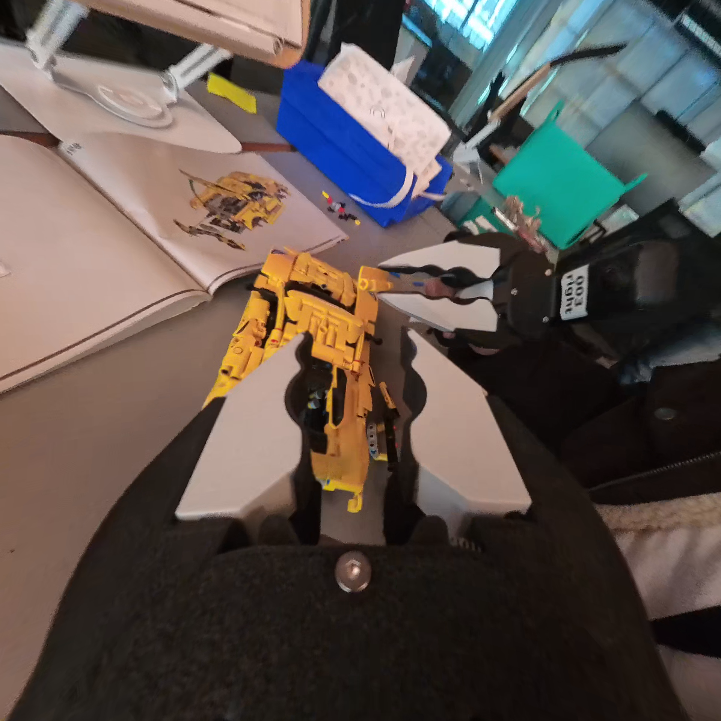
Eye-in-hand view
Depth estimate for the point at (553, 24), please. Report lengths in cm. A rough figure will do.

~464 cm

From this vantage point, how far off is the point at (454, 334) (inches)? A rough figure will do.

~9 in

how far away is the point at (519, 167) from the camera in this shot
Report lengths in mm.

~1177 mm

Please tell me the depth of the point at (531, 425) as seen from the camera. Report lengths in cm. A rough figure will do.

~41 cm

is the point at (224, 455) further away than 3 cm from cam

yes

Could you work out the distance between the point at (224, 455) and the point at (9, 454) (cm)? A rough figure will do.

~19 cm

